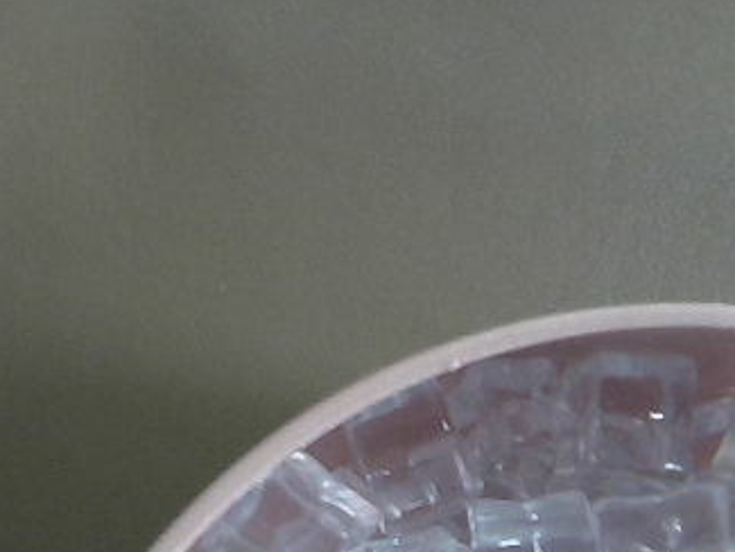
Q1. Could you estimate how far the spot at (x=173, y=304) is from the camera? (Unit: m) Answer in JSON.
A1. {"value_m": 0.245}

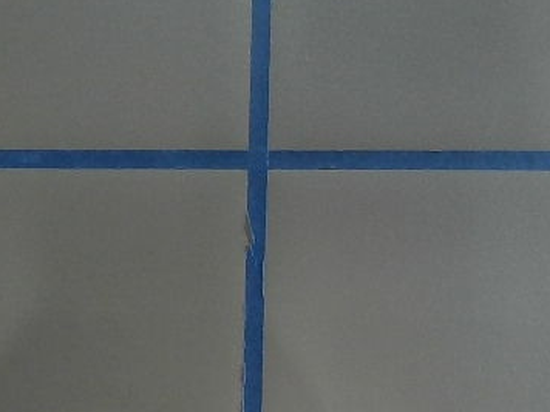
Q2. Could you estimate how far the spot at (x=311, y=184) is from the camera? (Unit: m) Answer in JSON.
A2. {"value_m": 0.374}

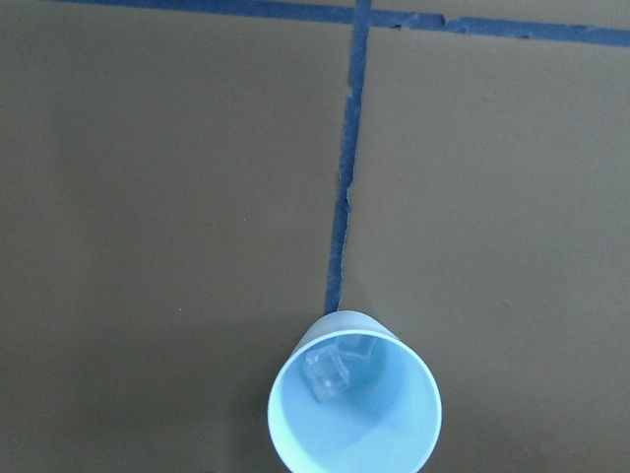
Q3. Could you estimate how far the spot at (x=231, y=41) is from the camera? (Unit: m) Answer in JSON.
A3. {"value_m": 0.275}

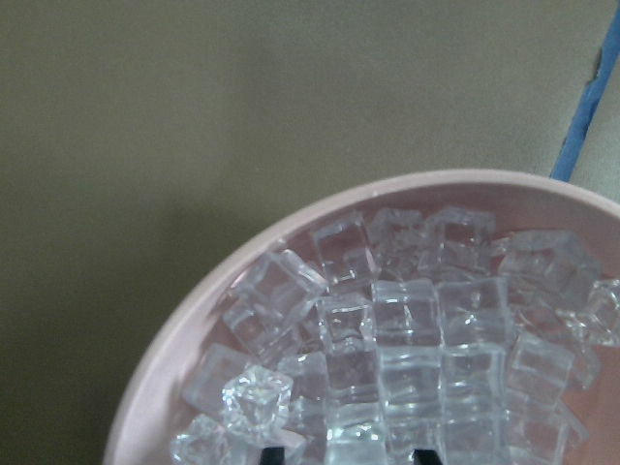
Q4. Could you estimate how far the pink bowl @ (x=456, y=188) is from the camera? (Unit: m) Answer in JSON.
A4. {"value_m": 0.129}

